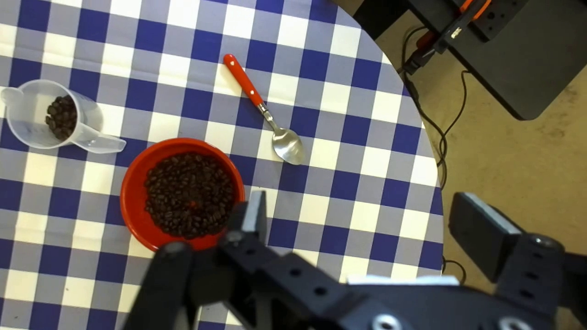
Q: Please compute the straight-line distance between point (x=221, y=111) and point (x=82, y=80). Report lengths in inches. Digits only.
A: 7.9
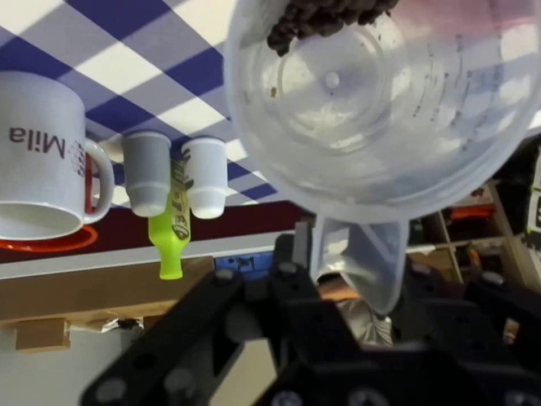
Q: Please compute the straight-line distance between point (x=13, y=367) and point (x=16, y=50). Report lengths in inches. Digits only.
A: 46.2
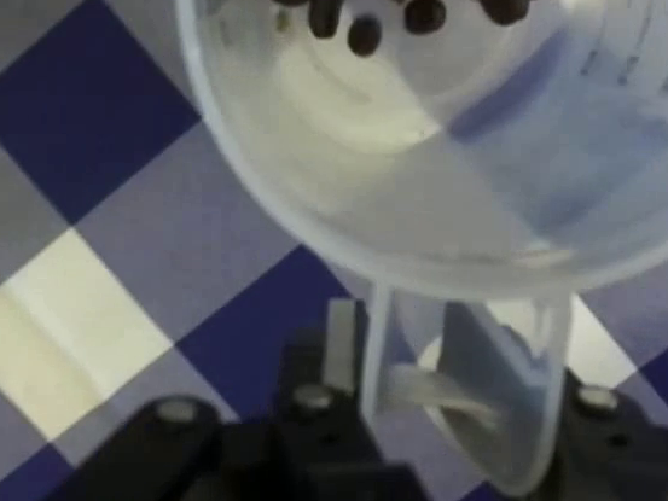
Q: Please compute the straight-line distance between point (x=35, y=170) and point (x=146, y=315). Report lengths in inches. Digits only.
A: 1.8
